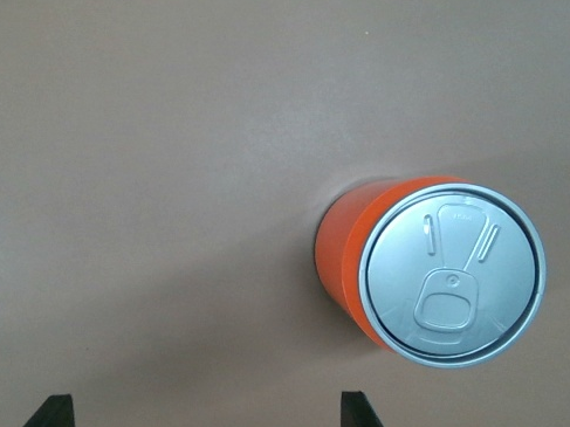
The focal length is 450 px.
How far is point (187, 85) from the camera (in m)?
0.588
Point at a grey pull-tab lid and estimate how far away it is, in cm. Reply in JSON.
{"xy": [452, 273], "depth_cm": 39.6}
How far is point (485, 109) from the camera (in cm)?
58.2
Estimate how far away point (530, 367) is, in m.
0.614
